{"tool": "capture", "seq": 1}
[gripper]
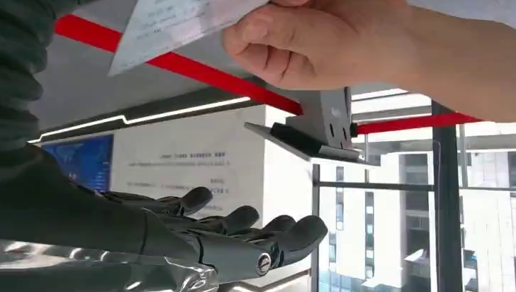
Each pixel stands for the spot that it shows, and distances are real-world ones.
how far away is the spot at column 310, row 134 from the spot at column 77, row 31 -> about 77 centimetres
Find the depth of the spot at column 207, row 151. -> about 373 centimetres
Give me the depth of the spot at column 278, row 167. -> about 348 centimetres
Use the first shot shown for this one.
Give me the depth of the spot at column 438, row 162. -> about 287 centimetres
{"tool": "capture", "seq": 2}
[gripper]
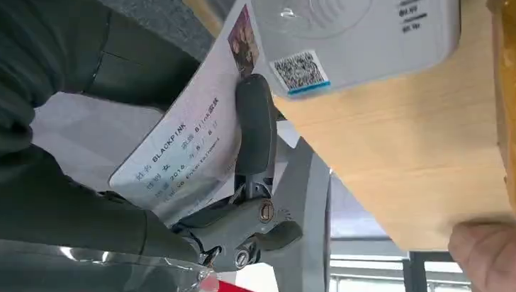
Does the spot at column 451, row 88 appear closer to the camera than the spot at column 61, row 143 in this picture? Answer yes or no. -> yes
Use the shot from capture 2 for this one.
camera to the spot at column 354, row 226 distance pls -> about 286 centimetres
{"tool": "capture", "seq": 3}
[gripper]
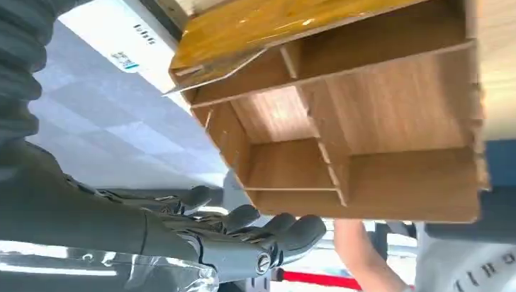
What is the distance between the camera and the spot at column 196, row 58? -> about 23 centimetres
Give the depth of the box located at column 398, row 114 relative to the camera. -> about 25 centimetres
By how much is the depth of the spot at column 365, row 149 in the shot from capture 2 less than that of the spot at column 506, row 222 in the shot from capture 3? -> 6 centimetres
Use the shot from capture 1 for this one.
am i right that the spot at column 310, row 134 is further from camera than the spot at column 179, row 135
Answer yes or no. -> no
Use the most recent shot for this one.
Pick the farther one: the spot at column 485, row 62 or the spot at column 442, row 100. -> the spot at column 485, row 62
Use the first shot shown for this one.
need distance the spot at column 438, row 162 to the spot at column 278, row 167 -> about 155 centimetres
